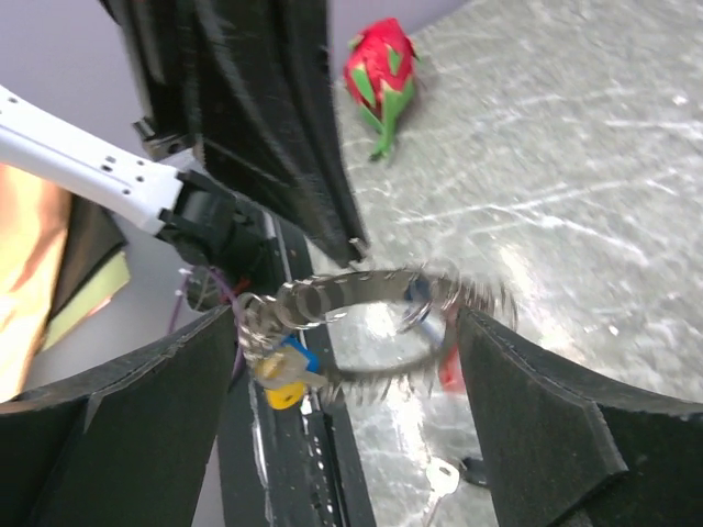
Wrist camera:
1. If the gripper were to line up with the silver key at (443, 477), would it shift left or right?
right
2. What's the remaining forward stroke to the silver key at (443, 477) (meters)?
0.014 metres
